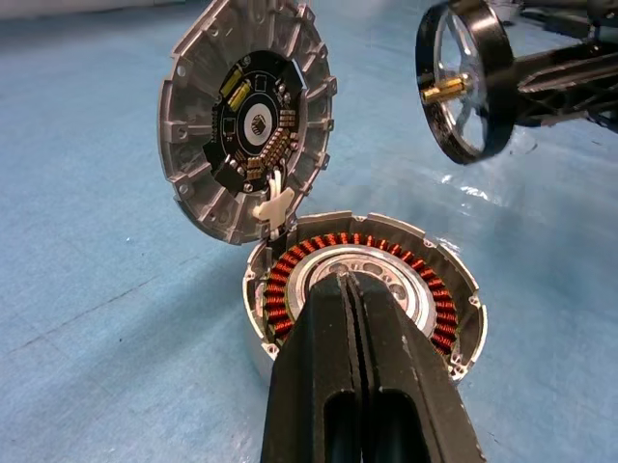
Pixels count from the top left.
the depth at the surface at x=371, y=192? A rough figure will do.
25 centimetres.
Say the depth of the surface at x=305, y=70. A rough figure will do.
15 centimetres.
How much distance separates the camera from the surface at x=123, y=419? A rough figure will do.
13 centimetres.
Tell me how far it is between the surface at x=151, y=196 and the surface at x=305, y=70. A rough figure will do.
12 centimetres.
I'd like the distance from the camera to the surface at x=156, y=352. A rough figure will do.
15 centimetres.
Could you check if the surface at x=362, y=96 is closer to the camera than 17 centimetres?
Nope.
